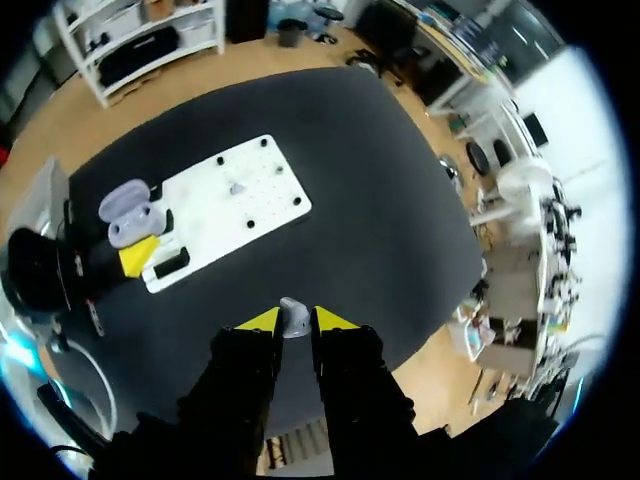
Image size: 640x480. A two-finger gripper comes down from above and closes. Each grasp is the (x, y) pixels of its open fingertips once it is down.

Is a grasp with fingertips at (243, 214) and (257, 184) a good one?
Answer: No

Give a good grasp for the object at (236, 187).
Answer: [[228, 207], [245, 179]]

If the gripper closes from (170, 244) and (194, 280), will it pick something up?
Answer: Yes

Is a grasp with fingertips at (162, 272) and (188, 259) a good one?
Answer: No

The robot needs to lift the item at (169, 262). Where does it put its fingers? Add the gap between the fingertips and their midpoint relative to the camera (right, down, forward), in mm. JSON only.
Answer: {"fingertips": [[171, 252], [182, 277]], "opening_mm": 42, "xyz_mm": [-192, 46, 271]}

